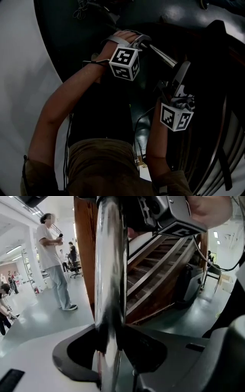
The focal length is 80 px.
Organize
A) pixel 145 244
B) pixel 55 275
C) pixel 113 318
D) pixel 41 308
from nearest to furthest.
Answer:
pixel 113 318, pixel 55 275, pixel 41 308, pixel 145 244

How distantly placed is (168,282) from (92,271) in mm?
945

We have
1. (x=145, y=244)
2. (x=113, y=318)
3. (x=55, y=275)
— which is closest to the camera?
(x=113, y=318)

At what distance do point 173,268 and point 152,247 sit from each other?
56.4 centimetres

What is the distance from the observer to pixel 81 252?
259mm

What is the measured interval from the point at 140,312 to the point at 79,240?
0.910 m

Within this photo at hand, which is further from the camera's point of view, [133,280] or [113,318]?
[133,280]

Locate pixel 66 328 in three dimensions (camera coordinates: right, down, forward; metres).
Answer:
(-0.804, 0.551, 0.920)

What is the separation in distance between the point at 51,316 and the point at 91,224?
1.608 m

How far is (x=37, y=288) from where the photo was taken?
169.1 centimetres

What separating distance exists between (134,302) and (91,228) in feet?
2.660

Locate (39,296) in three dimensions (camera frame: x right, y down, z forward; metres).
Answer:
(-2.555, 0.149, 1.574)

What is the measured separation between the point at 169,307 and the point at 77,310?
159.7 centimetres

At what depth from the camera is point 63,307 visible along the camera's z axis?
1.166 m

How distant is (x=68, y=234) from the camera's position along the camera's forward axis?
3768mm

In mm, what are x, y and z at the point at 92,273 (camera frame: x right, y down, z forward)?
(-136, -94, 321)

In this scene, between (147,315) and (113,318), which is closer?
(113,318)

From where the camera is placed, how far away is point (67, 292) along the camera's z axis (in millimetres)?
1148

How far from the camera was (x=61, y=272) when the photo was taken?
0.961 m

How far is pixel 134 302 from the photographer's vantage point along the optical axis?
0.897 meters

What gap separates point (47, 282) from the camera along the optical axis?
1.924 m

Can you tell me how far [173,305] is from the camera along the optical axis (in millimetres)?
1263

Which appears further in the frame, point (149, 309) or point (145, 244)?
point (145, 244)
